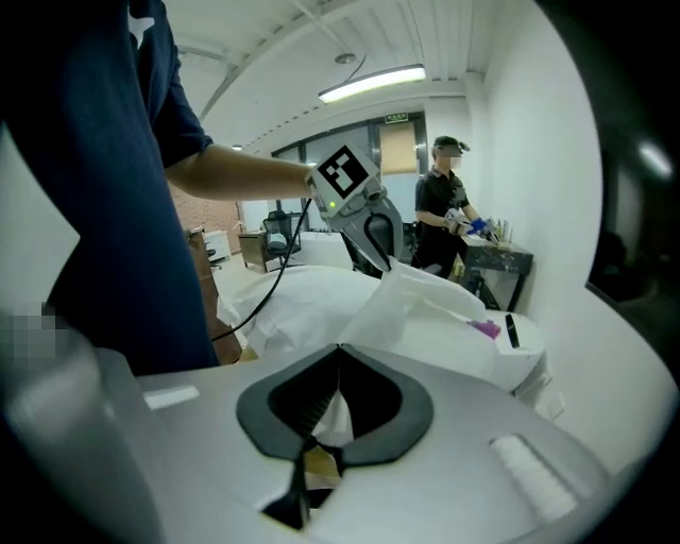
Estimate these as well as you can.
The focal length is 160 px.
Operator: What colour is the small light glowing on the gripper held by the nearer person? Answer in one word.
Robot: Green
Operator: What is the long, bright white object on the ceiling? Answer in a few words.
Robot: A ceiling light
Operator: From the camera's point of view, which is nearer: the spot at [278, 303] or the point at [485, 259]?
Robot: The spot at [278, 303]
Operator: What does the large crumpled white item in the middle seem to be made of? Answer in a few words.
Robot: Fabric or soft sheeting
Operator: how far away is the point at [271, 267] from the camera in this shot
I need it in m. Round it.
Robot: 2.9 m
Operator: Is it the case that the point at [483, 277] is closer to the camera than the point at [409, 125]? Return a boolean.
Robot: True
